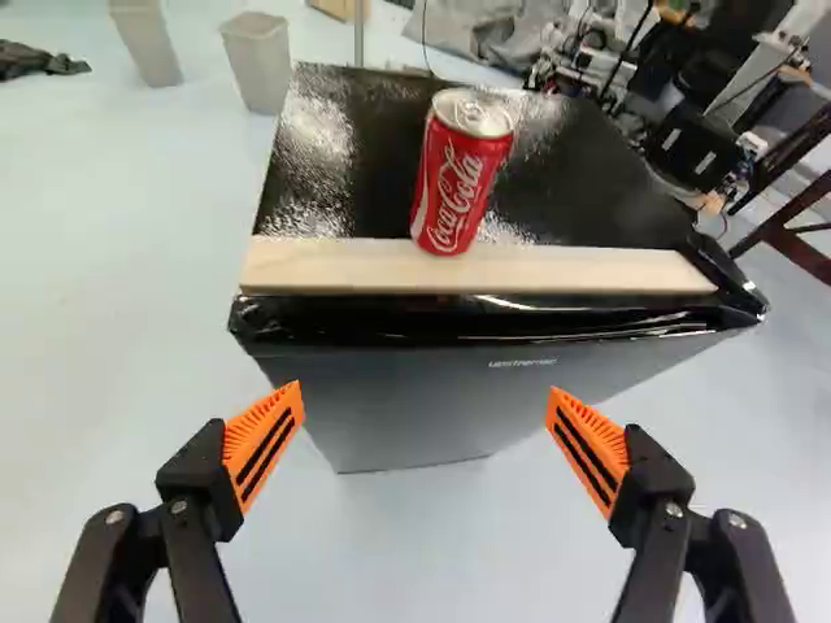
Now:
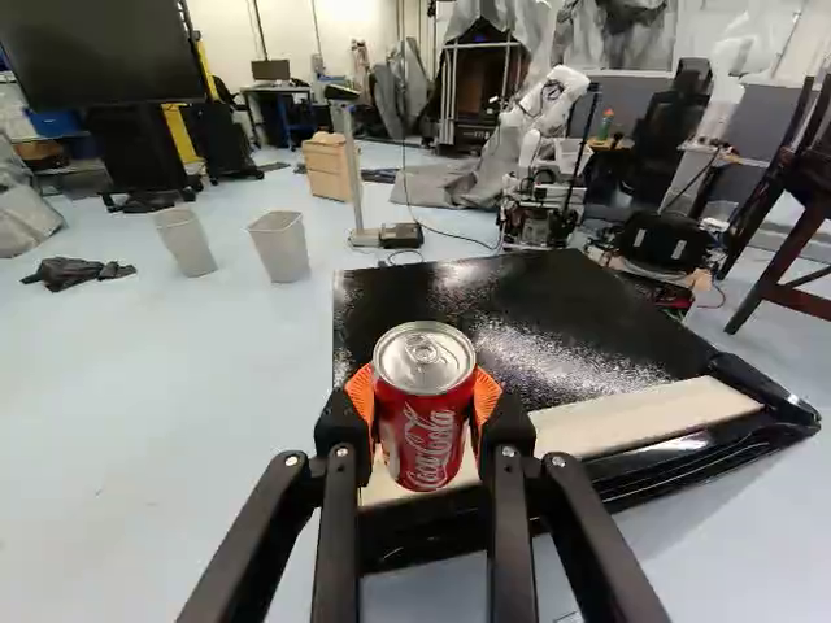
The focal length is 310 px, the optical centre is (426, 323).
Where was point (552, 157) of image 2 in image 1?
[611, 15]
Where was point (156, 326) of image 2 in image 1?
[111, 138]
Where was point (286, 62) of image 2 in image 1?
out of view
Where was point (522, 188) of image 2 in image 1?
[565, 49]
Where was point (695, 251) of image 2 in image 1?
[720, 168]
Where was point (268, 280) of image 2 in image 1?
[241, 106]
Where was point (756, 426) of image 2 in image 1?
[703, 305]
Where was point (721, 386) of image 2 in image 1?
[684, 262]
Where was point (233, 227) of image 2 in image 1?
[205, 34]
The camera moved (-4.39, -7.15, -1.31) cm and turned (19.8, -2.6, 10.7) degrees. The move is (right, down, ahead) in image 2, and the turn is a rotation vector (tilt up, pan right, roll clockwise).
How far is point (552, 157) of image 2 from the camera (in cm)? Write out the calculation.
Same point in image 1: (611, 15)
Lens distortion: too large to triangulate
Depth ≈ 229.0 cm
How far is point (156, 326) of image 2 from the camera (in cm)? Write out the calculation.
Same point in image 1: (111, 138)
Lens distortion: too large to triangulate
Depth ≈ 164.7 cm
